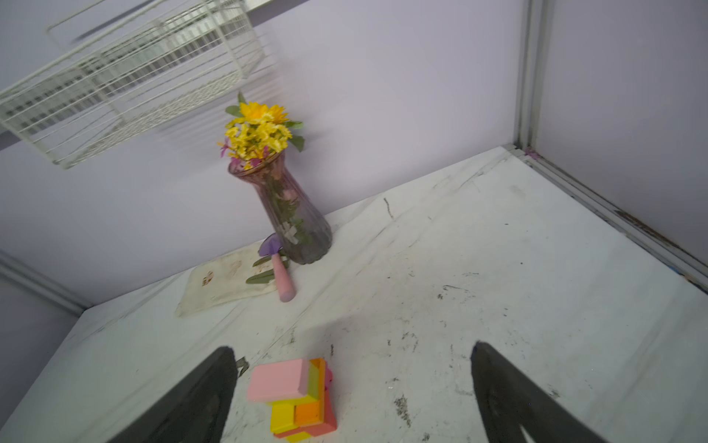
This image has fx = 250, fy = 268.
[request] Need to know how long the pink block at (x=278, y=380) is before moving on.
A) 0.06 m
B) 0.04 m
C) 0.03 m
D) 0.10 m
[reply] A
